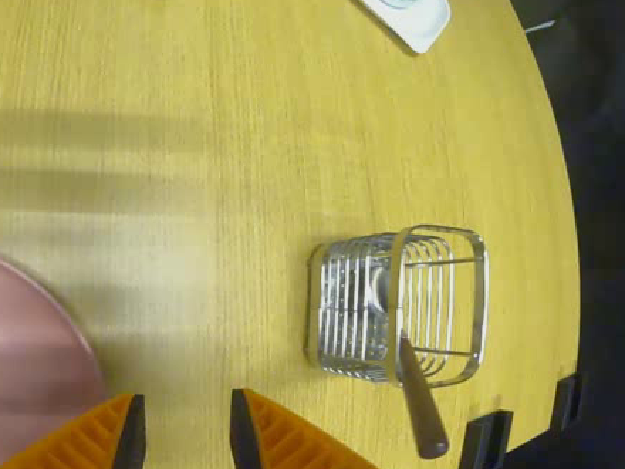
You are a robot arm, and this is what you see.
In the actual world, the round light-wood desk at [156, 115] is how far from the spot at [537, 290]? around 452 millimeters
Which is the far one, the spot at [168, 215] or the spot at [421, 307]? the spot at [421, 307]
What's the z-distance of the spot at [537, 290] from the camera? around 495 millimeters
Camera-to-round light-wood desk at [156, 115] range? around 293 millimeters
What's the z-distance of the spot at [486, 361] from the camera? around 433 millimeters
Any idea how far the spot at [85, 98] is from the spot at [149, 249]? around 124 millimeters
